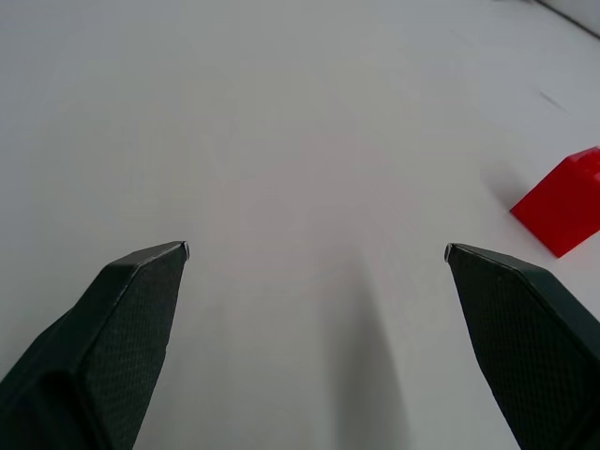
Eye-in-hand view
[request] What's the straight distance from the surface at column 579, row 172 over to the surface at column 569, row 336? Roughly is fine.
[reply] Around 14 cm.
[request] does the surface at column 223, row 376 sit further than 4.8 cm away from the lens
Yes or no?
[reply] yes
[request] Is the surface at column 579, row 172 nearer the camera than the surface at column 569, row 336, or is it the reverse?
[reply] The surface at column 569, row 336 is in front.
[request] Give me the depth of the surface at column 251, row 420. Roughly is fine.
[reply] 10 cm, roughly.
